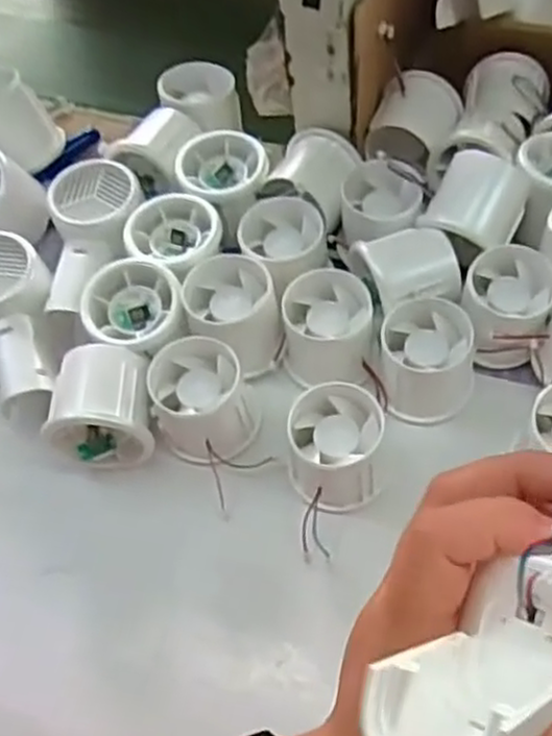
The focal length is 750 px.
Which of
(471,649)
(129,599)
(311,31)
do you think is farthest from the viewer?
(311,31)

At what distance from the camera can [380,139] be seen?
0.52 m

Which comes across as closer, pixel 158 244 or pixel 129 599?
pixel 129 599

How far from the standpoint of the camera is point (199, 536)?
42.2 cm

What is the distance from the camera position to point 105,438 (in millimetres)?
437

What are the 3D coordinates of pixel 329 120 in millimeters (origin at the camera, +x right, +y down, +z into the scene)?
(35, -154, 497)

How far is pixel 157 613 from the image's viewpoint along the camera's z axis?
0.40 m

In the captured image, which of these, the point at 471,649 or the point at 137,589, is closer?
the point at 471,649

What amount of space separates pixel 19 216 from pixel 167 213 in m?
0.10

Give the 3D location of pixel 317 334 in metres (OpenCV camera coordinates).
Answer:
(0.025, -0.019, 0.438)

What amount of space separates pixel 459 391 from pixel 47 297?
250mm

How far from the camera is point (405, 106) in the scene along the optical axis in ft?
1.68

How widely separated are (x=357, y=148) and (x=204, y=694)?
0.34m

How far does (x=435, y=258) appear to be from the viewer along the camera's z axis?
440 mm

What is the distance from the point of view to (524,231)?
18.36 inches

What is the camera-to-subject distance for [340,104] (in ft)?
1.59

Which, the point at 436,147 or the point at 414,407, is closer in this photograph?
the point at 414,407

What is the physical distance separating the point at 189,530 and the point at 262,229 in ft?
0.63

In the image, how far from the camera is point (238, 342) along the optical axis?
0.44m

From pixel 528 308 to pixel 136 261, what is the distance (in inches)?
9.00

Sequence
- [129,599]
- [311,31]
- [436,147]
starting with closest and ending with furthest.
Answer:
[129,599], [311,31], [436,147]

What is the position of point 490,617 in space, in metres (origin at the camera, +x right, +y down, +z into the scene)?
(0.062, 0.072, 0.205)

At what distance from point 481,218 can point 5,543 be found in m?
0.34
